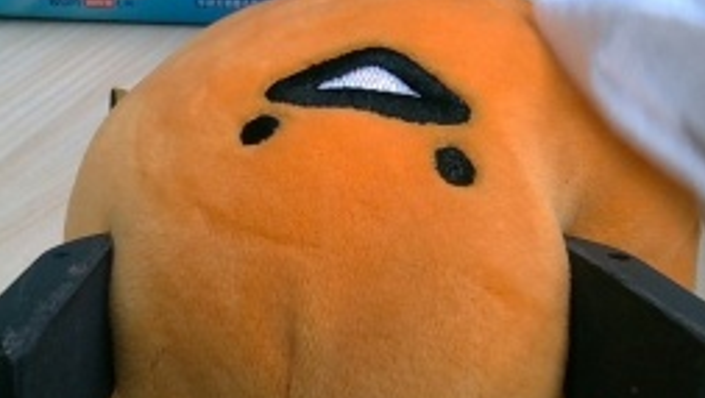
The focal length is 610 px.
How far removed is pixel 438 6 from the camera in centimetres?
9.8

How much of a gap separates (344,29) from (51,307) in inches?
2.33

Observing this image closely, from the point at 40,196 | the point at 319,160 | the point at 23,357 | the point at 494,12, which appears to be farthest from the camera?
the point at 40,196

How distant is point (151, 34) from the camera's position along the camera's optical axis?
10.60 inches

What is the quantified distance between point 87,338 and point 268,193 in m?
0.030

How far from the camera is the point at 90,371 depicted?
74mm

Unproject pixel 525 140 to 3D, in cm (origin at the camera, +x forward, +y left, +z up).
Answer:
(8.7, -2.3, 0.8)

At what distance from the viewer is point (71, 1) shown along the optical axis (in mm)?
253

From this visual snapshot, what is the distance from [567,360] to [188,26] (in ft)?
0.796

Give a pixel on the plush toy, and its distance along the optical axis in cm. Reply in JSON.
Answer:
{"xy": [355, 288], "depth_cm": 7.3}

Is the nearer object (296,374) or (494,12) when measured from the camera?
(296,374)

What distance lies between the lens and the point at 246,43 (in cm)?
9.6

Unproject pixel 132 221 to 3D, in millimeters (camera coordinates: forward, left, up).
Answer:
(82, 31, -3)

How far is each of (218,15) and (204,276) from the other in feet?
0.734

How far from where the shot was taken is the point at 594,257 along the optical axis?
8.5 cm

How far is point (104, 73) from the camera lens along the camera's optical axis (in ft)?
0.794

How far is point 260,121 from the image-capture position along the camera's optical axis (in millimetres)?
84

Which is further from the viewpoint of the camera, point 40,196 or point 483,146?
point 40,196
